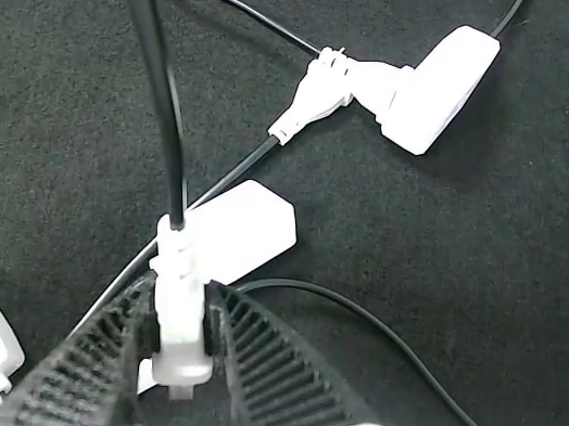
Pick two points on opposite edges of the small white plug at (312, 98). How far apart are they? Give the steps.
Physical size ≈ 4.2 cm
Edge pixels: (276, 135), (347, 64)
Size in the image = √((347 - 276)² + (135 - 64)²) = 100 px
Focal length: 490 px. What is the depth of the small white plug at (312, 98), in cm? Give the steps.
Depth = focal length · physical size / size in the image = 490 · 4.2 / 100 = 20.6 cm
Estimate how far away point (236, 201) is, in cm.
19.0
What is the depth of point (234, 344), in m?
0.109
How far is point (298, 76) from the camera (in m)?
0.229
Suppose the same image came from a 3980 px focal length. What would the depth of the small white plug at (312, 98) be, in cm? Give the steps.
Depth = focal length · physical size / size in the image = 3980 · 4.2 / 100 = 167.2 cm
